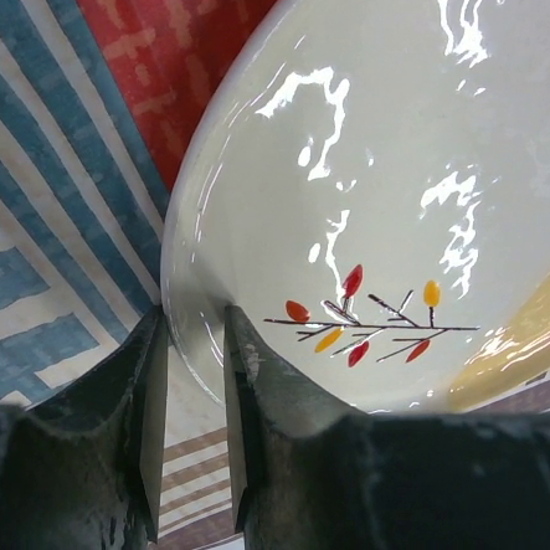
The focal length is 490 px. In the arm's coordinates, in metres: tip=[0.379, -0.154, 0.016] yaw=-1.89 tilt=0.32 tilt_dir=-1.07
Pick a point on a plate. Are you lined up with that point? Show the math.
Plate: at (384, 190)
Going straight down, the gripper lands at: (198, 316)
Gap right in the image ≈ 0.054 m
Gap up in the image ≈ 0.039 m
Image right, in the arm's axes = (cos(yaw), sin(yaw)) = (cos(-1.89), sin(-1.89)) = (-0.314, -0.949)
Image up, in the arm's axes = (-sin(yaw), cos(yaw)) = (0.949, -0.314)
Move = gap right × image right + gap up × image up = 0.054 × (-0.314, -0.949) + 0.039 × (0.949, -0.314) = (0.020, -0.063) m
Target = tip + move = (0.379, -0.154) + (0.020, -0.063) = (0.399, -0.217) m
Length of the move = √(0.020² + (-0.063)²) = 0.066 m
Lined up (within 0.02 m)? 0.066 ≥ 0.02, so no
